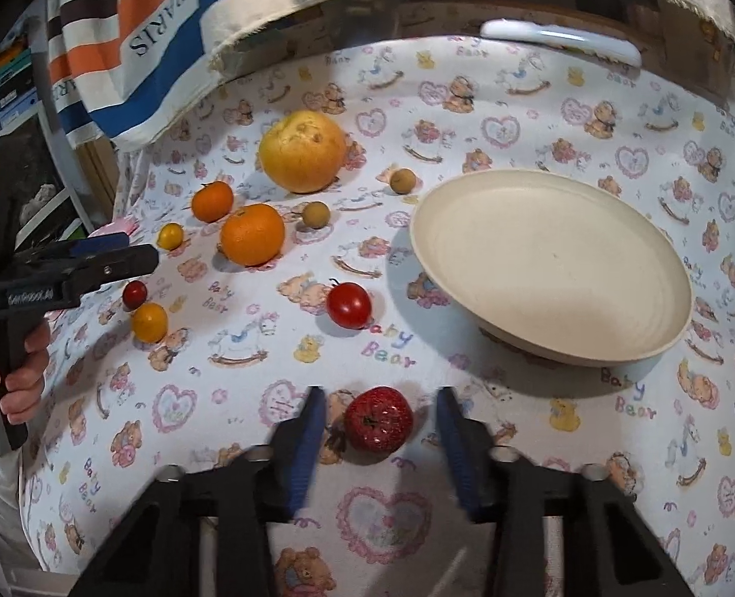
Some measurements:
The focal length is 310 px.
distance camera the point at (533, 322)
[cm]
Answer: 14.6cm
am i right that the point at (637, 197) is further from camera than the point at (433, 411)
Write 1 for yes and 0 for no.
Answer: 1
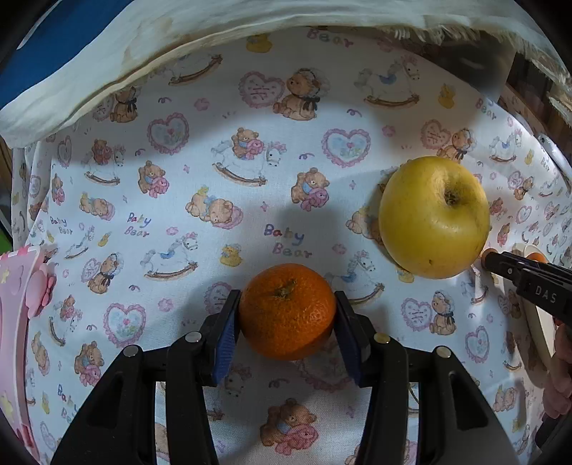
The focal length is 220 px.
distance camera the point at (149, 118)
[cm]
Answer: 12.1cm
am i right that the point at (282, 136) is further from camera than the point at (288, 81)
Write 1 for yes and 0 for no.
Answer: 1
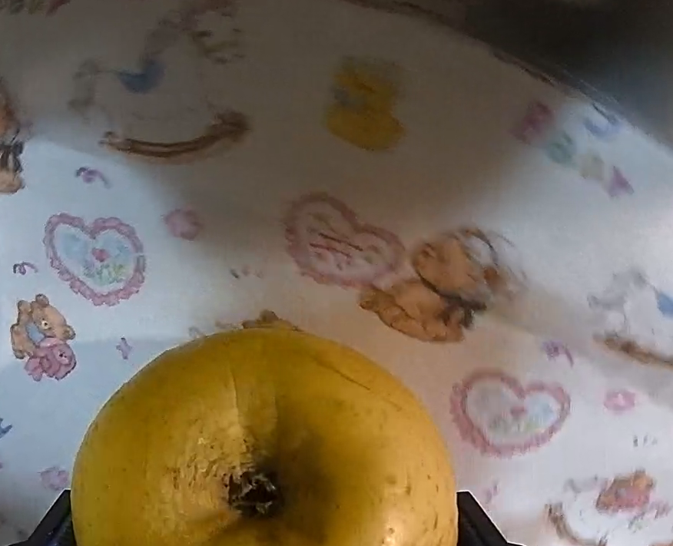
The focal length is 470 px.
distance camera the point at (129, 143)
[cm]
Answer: 9.7cm
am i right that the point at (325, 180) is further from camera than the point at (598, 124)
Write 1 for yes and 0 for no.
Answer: 1
